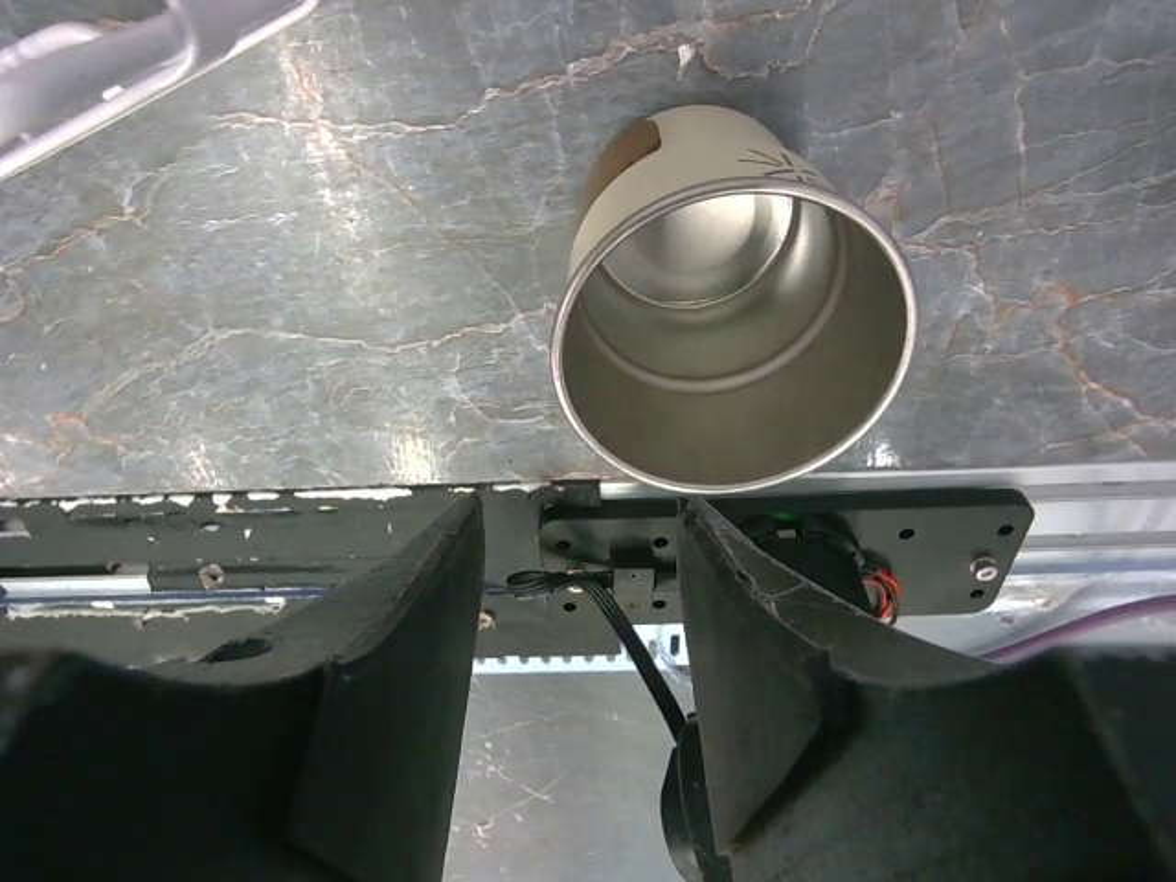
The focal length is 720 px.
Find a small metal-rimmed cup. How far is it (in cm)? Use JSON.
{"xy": [732, 340], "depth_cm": 22.1}
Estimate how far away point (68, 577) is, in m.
0.326
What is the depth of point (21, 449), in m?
0.278
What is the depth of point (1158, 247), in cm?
22.4
